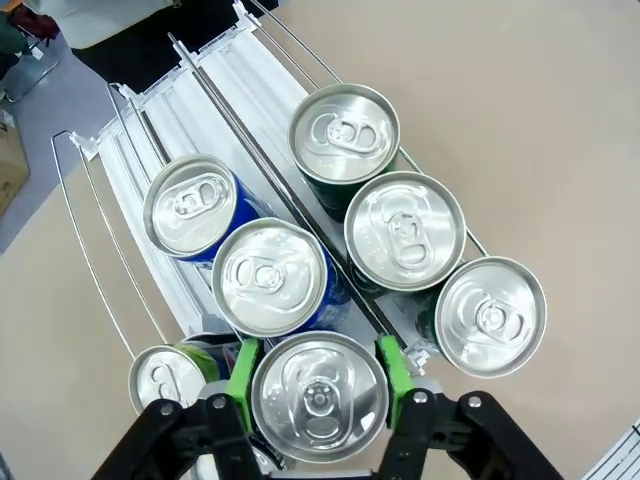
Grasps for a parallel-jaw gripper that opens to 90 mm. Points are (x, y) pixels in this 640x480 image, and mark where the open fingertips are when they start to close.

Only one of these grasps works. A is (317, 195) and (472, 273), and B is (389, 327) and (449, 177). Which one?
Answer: B

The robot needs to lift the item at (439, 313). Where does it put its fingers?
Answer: [[320, 283], [463, 186]]

